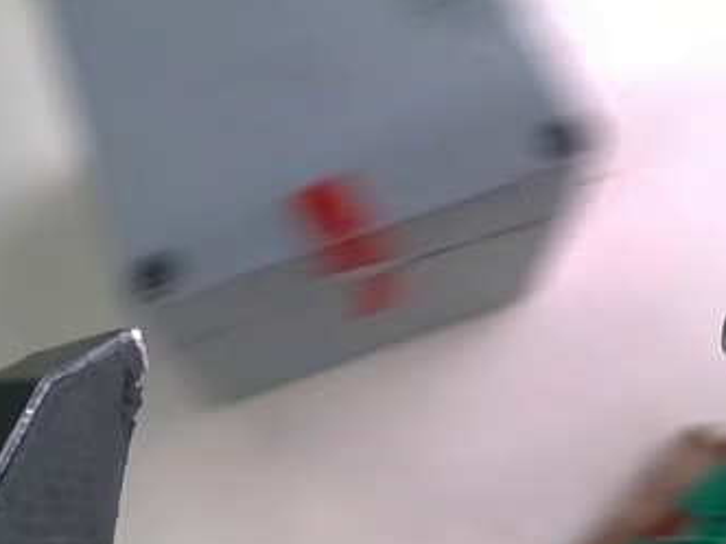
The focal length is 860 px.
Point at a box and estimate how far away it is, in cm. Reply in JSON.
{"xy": [340, 149], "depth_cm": 12.6}
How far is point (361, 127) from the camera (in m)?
0.128
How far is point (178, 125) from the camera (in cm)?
12.8
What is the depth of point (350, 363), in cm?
17.0
